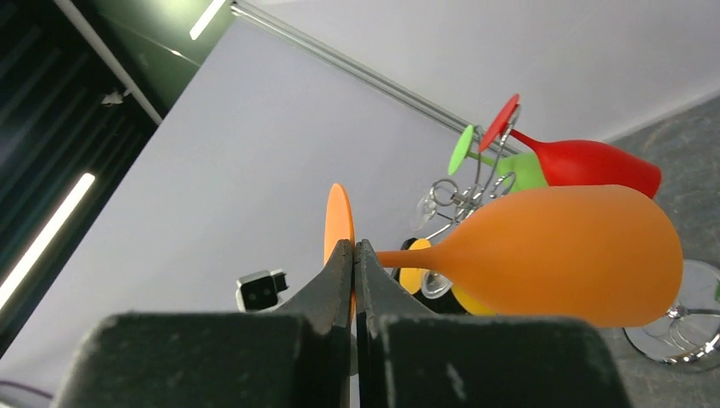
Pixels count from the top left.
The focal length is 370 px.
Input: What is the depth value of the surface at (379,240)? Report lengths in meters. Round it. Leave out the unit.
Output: 0.9
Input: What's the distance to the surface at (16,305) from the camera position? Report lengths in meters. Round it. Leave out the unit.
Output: 2.4
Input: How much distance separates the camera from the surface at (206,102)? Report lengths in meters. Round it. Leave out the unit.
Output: 0.9
